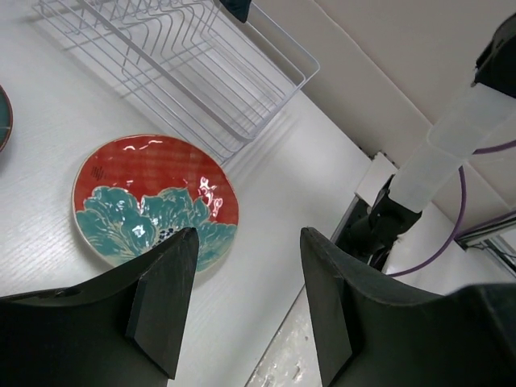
Q1. Imagine wiping the image blank with a sideways stroke beginning at the left border. Does the marbled plate at pixel (143,187) vanish ahead of the centre point?
A1. Yes

Q2. Suppose the lens faces south horizontally: is the teal plate at pixel (6,110) more to the east or west of the image centre?
A2. East

